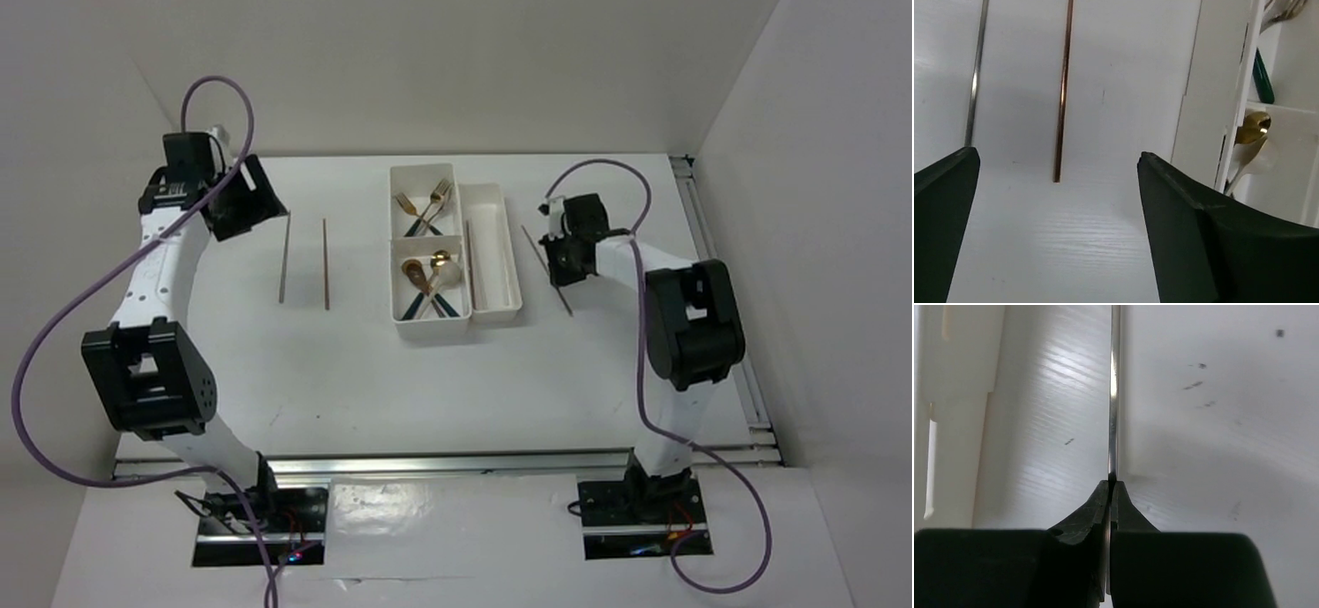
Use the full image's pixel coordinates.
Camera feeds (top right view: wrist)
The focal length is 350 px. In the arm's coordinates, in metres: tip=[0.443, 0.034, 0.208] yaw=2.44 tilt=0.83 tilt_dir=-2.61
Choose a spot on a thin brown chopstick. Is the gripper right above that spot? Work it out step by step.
Thin brown chopstick: at (1065, 62)
Where the gripper would land: (996, 115)
Error right in the picture ≈ 0.068 m
Error up in the picture ≈ 0.051 m
Picture right, in the arm's axes = (cos(yaw), sin(yaw)) = (cos(2.44), sin(2.44)) = (-0.764, 0.645)
Picture up, in the arm's axes = (-sin(yaw), cos(yaw)) = (-0.645, -0.764)
Move = error right × picture right + error up × picture up = 0.068 × (-0.764, 0.645) + 0.051 × (-0.645, -0.764) = (-0.085, 0.005) m
Target = tip + move = (0.443, 0.034) + (-0.085, 0.005) = (0.358, 0.039) m
Length of the move = √((-0.085)² + 0.005²) = 0.085 m
Lined up (within 0.02 m)? 0.085 ≥ 0.02, so no
